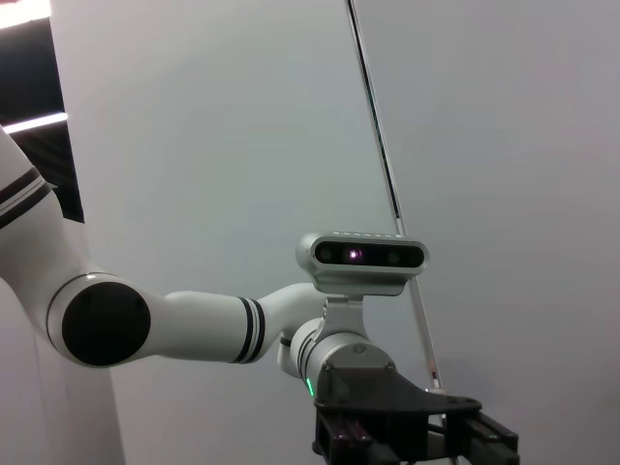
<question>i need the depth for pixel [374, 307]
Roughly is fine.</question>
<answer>25 in</answer>
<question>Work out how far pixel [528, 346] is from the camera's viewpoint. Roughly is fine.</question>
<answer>24 in</answer>
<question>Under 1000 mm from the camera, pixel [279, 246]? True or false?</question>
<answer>true</answer>
